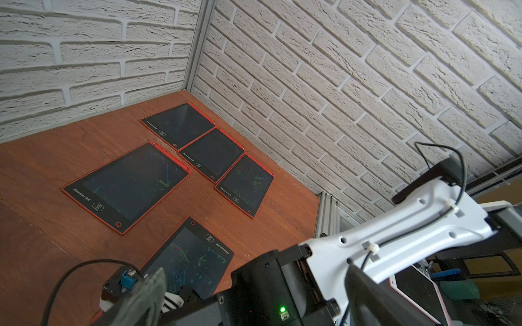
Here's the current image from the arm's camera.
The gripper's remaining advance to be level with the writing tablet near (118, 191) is 11 in.
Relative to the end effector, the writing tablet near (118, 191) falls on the left.
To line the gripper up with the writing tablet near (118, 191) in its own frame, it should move 12 in to the left and 5 in down.
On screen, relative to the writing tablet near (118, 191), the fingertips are lower.
